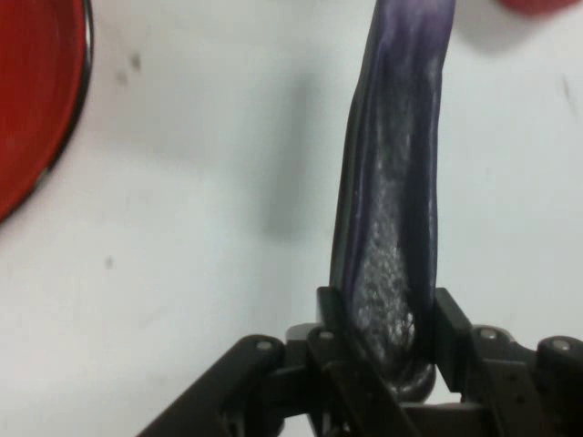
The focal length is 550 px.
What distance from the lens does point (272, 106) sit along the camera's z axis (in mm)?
309

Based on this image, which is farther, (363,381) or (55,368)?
(55,368)

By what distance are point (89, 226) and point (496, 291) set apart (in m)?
0.232

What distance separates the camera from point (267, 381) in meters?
0.125

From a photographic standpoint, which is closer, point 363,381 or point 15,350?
point 363,381

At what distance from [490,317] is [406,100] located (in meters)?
0.186

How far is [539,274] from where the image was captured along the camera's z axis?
321mm

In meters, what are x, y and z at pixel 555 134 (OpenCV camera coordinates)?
(0.150, -0.048, 0.317)

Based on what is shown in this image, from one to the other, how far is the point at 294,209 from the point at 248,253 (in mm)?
36

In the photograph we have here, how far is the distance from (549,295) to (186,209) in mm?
214

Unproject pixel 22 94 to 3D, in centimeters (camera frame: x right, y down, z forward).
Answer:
(-14.4, -6.6, 29.6)

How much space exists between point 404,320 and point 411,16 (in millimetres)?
100

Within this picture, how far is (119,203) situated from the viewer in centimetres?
30.4

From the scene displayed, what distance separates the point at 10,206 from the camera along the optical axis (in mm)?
287

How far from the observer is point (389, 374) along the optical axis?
16.6 centimetres

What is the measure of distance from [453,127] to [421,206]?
0.507 feet

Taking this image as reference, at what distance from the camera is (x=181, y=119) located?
1.001ft

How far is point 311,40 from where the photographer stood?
310mm

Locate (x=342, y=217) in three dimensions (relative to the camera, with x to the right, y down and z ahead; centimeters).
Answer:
(1.7, 0.0, 18.1)

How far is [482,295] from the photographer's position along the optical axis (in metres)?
0.319
